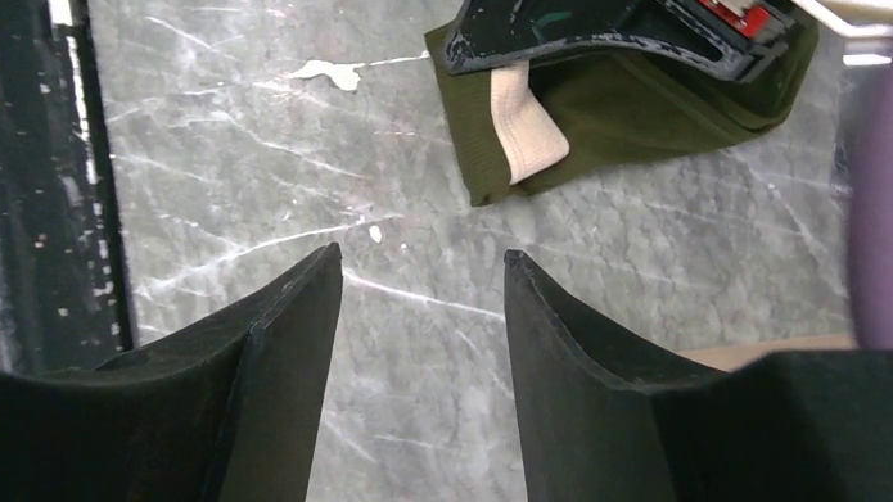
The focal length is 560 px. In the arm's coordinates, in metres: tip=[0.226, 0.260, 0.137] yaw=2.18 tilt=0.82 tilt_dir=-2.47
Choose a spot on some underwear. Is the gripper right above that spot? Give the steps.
Underwear: at (644, 130)
Going straight down, the gripper lands at: (446, 216)
Offset right in the image ≈ 0.091 m
Offset up in the image ≈ 0.041 m
Image right, in the arm's axes = (cos(yaw), sin(yaw)) = (cos(2.18), sin(2.18)) = (-0.572, 0.820)
Image up, in the arm's axes = (-sin(yaw), cos(yaw)) = (-0.820, -0.572)
Move = offset right · image right + offset up · image up = 0.091 · (-0.572, 0.820) + 0.041 · (-0.820, -0.572) = (-0.086, 0.051) m
New position = tip + move = (0.226, 0.260) + (-0.086, 0.051) = (0.140, 0.311) m
Length of the move = √((-0.086)² + 0.051²) = 0.100 m
Lined up (within 0.02 m)? 0.100 ≥ 0.02, so no
